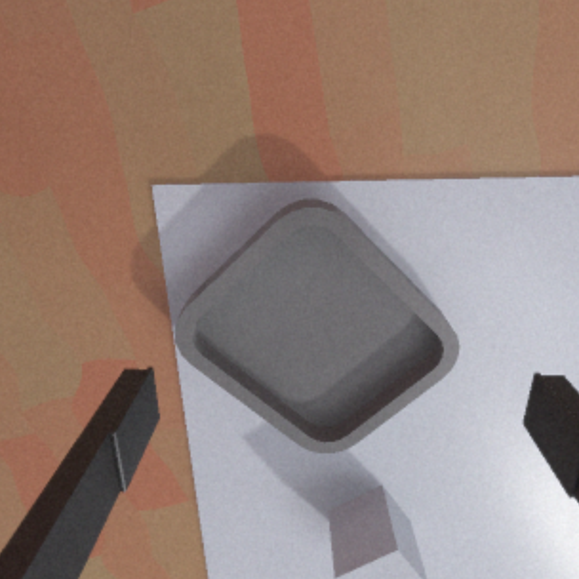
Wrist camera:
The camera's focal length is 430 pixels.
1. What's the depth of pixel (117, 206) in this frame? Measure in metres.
It's roughly 0.172 m from the lens.
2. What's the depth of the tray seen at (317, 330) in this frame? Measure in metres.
It's roughly 0.194 m from the lens.
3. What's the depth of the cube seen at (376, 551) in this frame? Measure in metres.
It's roughly 0.218 m from the lens.
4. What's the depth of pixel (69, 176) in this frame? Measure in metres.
It's roughly 0.166 m from the lens.
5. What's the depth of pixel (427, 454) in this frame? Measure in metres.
It's roughly 0.233 m from the lens.
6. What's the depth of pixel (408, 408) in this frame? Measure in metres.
It's roughly 0.219 m from the lens.
